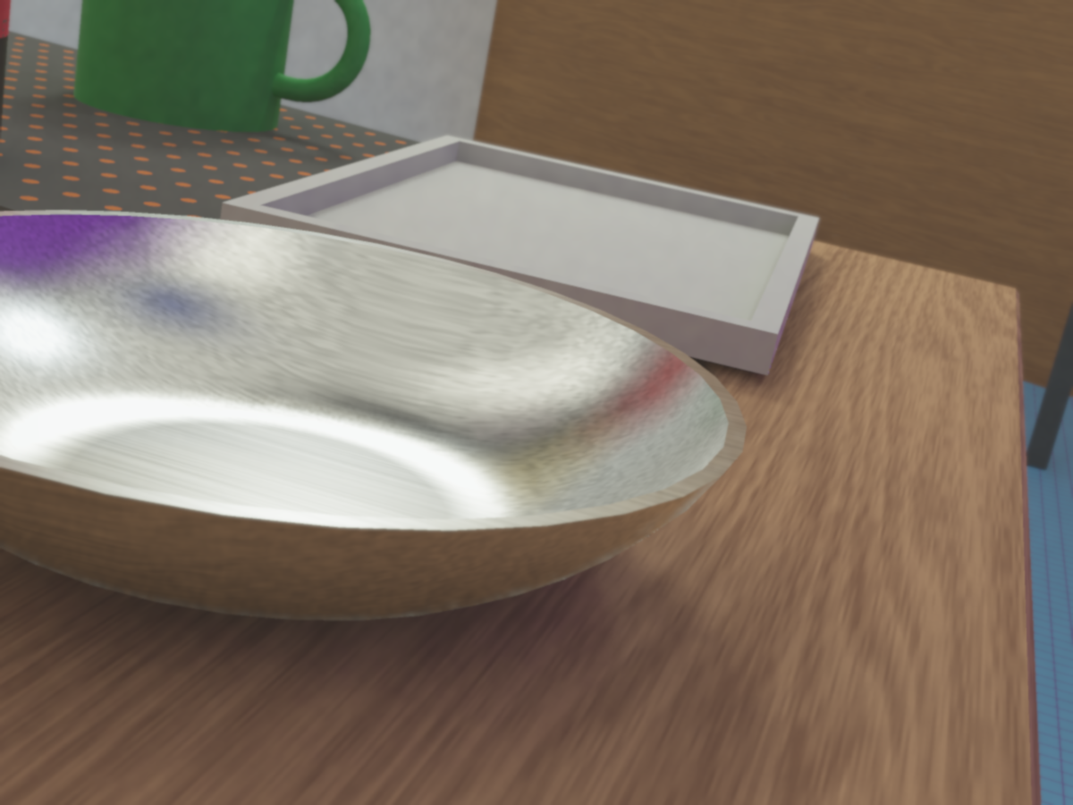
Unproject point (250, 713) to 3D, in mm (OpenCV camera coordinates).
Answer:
(-37, 40, 190)

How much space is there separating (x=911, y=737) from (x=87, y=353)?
16.4 centimetres

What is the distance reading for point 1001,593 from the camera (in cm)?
27.9

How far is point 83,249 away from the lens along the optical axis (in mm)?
289

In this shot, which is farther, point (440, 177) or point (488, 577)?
point (440, 177)

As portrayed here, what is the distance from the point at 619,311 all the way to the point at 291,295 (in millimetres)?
114

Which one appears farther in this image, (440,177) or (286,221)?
(440,177)

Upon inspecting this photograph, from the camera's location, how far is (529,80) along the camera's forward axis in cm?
468.9

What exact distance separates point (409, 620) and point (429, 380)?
8.2 cm

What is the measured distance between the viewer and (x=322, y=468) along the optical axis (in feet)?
0.868

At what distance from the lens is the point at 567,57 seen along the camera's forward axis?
459.2cm

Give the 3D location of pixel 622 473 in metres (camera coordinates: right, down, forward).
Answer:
(0.015, 0.012, 0.255)

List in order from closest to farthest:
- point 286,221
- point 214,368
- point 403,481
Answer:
1. point 403,481
2. point 214,368
3. point 286,221

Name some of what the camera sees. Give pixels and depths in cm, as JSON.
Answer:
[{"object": "tray", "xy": [570, 237], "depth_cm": 50.2}]

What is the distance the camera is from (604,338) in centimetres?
28.7

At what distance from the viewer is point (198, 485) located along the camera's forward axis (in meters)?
0.247

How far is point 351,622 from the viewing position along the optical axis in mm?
219
